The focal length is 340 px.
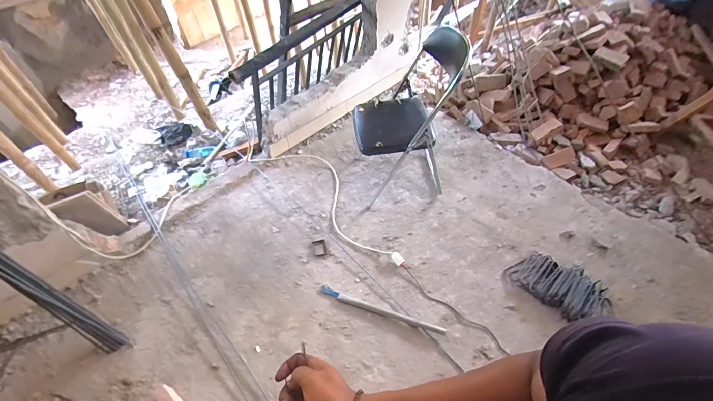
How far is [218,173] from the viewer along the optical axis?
2078mm

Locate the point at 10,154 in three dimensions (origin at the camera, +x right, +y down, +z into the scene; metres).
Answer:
(-1.715, -0.226, 1.686)

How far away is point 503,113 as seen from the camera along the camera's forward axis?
215.7 cm

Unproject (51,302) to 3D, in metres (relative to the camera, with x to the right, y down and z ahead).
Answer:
(-1.066, 0.356, 1.189)

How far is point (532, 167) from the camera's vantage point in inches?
74.80

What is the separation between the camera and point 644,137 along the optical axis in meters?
1.726

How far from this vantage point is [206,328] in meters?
1.462

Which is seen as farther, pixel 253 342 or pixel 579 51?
pixel 579 51

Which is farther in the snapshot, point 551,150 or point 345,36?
point 345,36

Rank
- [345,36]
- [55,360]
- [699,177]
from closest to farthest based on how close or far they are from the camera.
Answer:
1. [55,360]
2. [699,177]
3. [345,36]

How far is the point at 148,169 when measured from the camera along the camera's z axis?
222.3 centimetres

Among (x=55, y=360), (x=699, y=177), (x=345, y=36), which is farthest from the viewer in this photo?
(x=345, y=36)

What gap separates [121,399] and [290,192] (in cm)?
114.6

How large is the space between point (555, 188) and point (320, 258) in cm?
126.4

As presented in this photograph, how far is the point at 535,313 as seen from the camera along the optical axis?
1381 mm

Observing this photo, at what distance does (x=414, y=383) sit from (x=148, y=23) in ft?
7.169

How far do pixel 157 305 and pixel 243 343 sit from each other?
482 mm

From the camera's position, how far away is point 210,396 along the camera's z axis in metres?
1.315

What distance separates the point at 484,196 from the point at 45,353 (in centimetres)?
209.2

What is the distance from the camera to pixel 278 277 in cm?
160.2

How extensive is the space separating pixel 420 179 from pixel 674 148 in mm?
1278

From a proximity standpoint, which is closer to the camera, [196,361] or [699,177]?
[196,361]

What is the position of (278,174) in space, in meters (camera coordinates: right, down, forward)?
(-0.459, -0.154, 2.002)
